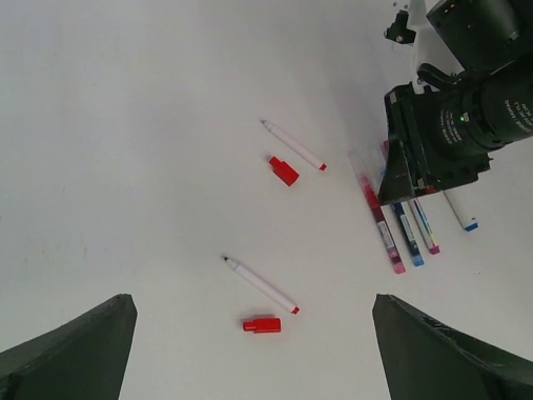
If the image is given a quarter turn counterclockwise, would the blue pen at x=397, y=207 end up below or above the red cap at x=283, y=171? Above
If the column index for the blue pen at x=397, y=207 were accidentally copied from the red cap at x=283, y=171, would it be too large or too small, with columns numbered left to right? Too small
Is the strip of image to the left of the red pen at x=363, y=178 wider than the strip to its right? Yes
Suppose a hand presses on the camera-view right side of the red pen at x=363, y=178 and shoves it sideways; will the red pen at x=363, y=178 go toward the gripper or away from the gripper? Toward the gripper
